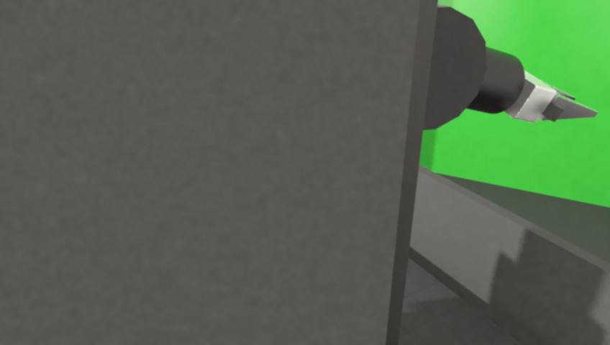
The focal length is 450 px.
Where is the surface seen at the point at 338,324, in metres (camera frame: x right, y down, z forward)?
(0.023, 0.105, 0.314)

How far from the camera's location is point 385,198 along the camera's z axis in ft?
0.884

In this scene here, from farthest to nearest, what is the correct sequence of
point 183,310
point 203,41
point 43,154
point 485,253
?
point 485,253, point 183,310, point 43,154, point 203,41

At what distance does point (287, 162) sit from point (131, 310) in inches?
6.30

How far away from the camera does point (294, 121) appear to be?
250 mm

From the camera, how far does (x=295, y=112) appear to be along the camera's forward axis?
248mm

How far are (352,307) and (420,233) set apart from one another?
566mm

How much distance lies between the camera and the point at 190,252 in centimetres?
29.2

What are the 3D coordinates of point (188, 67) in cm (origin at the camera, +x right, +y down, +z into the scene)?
(-6.1, -5.5, 23.9)

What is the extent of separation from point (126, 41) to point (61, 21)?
0.034 metres

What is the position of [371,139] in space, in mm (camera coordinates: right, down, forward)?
(37, -18, 253)

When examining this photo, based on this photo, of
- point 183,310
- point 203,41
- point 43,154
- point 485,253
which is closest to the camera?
point 203,41

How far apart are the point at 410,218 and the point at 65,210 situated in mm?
213

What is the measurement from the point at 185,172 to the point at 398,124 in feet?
0.411

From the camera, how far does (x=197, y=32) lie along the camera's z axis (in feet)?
0.759

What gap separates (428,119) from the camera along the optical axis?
1.332 ft

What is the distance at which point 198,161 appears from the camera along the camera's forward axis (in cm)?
26.3

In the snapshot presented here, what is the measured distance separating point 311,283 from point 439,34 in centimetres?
22.9

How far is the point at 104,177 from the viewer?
10.64 inches

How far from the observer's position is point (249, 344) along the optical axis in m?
0.325

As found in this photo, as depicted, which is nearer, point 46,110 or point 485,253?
point 46,110

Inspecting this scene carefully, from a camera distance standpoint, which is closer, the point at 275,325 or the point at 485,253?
the point at 275,325
